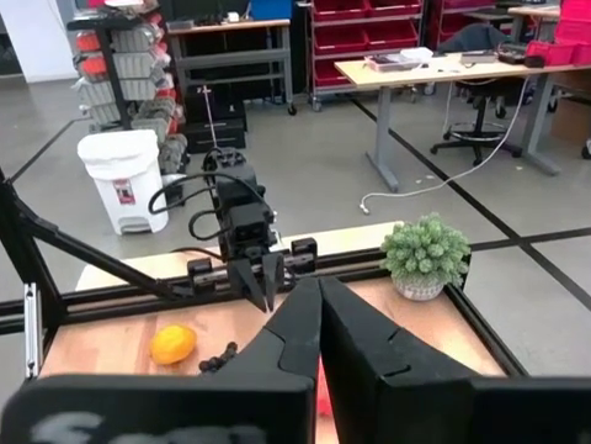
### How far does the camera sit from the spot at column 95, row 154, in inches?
~85.1 in

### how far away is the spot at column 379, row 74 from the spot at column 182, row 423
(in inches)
~108.2 in

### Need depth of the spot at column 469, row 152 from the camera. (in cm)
~331.6 cm

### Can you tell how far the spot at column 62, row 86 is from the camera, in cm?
~546.1 cm

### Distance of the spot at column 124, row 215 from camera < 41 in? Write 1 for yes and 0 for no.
0

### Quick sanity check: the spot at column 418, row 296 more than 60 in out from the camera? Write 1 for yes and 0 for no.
0

